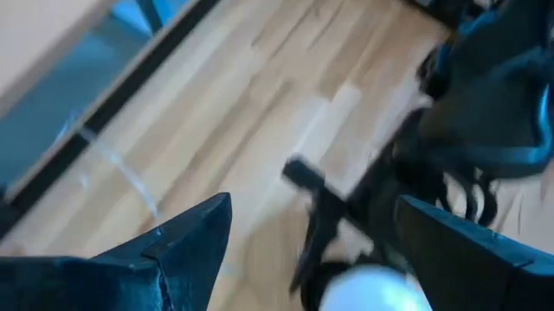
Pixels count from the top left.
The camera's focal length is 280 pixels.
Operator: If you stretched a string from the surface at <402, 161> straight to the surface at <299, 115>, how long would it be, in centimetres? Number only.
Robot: 28.4
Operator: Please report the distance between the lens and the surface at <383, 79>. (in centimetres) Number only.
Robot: 51.8
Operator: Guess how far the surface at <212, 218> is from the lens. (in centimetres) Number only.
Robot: 8.8
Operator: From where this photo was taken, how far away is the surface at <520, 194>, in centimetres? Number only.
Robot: 48.9
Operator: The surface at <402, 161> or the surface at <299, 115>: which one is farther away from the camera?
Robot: surface at <299, 115>
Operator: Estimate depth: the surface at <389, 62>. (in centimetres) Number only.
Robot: 52.8
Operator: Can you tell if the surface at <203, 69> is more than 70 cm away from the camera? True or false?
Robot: False.
